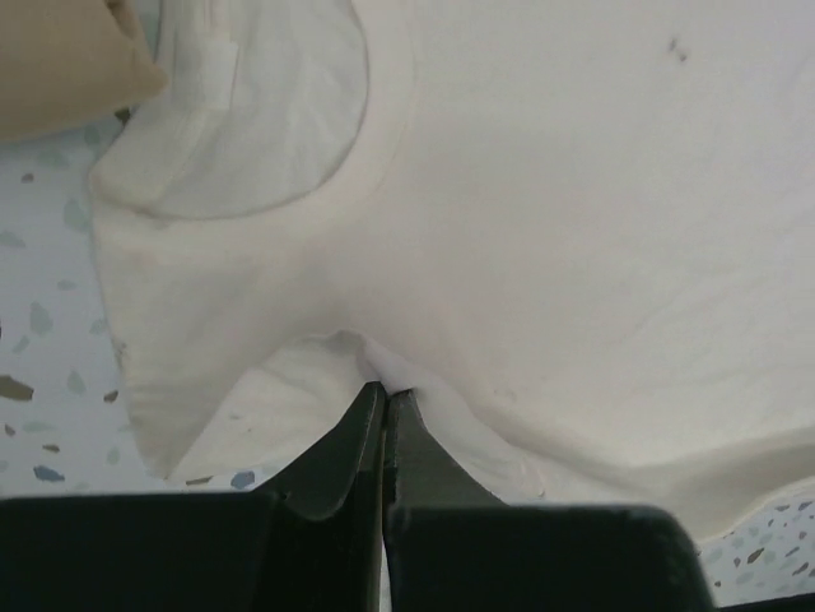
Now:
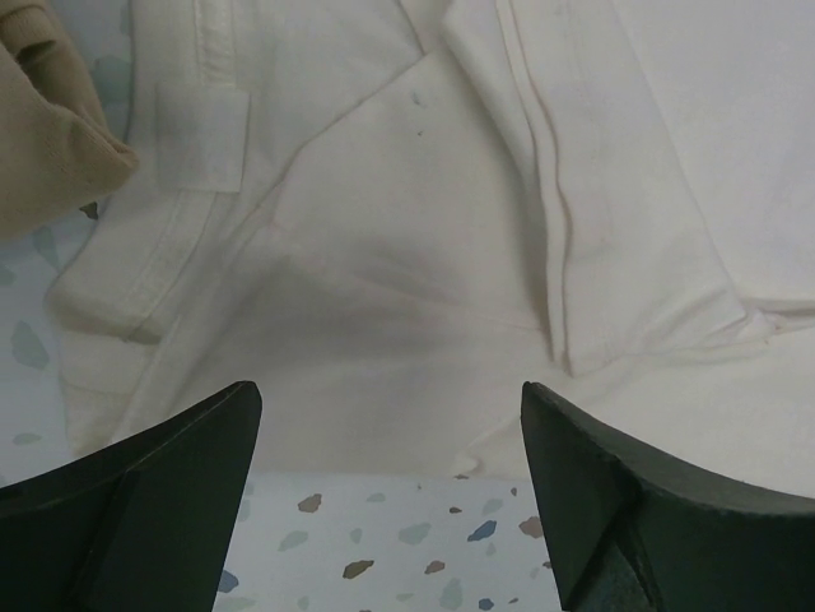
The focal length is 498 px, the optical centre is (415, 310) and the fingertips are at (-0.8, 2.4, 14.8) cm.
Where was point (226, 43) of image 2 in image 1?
[224, 8]
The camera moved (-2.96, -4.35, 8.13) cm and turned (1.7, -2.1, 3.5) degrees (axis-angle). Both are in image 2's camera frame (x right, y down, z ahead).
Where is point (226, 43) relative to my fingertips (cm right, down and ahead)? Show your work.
Same point in image 1: (224, 8)
Lens distortion: small
With the camera's turn undone = (224, 8) rotated by (-1.7, 2.1, -3.5) degrees = (231, 43)
Parallax in x = 231 - 226 = 5 px, too small to triangulate
Depth by eye ≈ 15.0 cm
Right of the camera = (x - centre x) * depth / focal length = (226 - 415) * 15.0 / 498 = -5.7 cm
Down from the camera = (y - centre y) * depth / focal length = (43 - 310) * 15.0 / 498 = -8.0 cm
From the fingertips = (right, down, depth) - fingertips = (-5.7, -8.0, 15.0) - (-0.8, 2.4, 14.8) = (-4.9, -10.4, 0.2) cm
Would closing now pinch that exact spot? no
